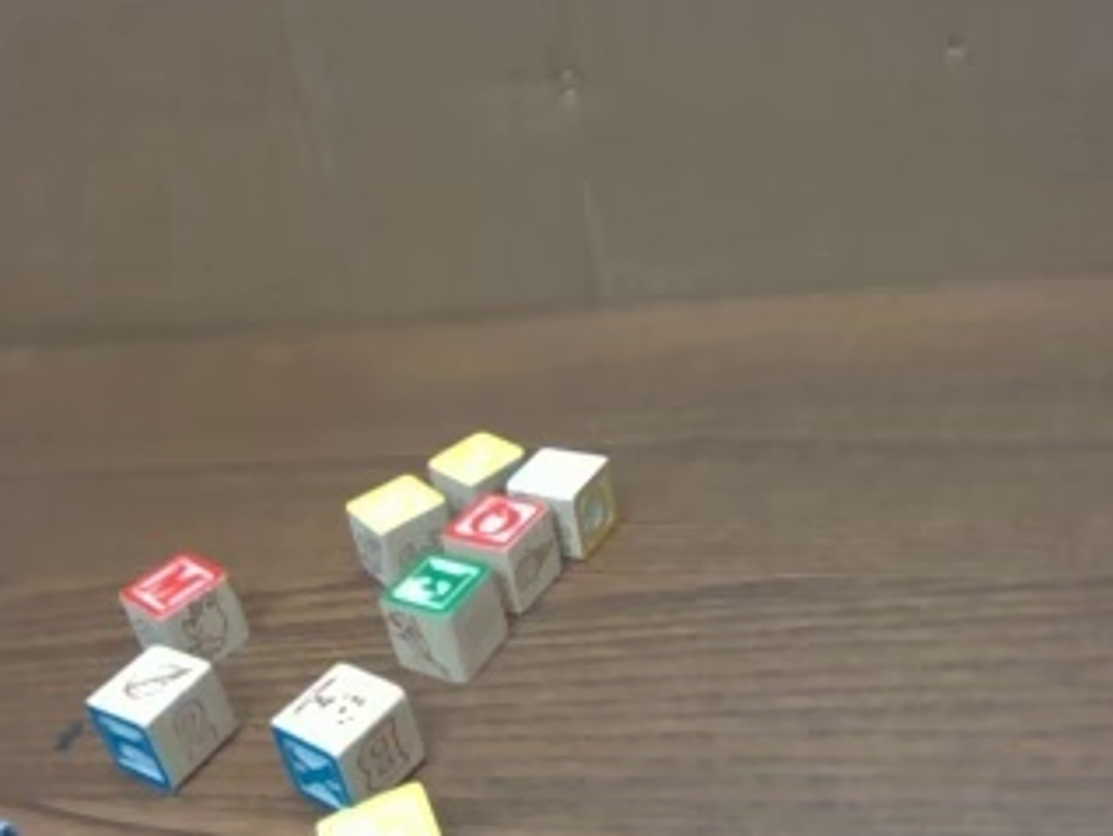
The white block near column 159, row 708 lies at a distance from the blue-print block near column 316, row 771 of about 2.3 in.
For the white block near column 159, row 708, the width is 1.7 in.
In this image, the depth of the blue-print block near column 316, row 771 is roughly 13.2 in.
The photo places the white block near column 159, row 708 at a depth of 13.9 in.
